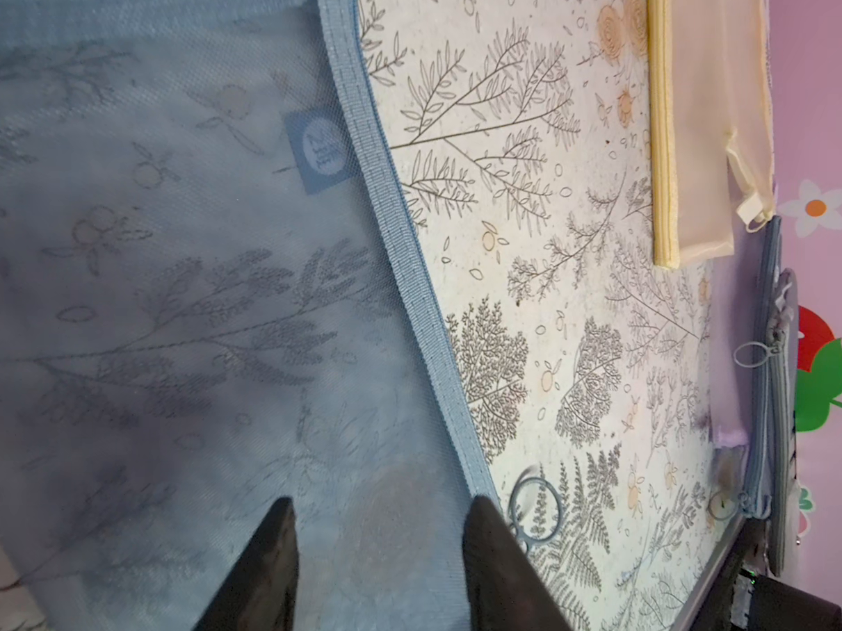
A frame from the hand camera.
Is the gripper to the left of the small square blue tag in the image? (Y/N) N.
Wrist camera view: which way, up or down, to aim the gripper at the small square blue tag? up
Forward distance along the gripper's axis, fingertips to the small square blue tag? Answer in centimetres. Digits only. 7.0
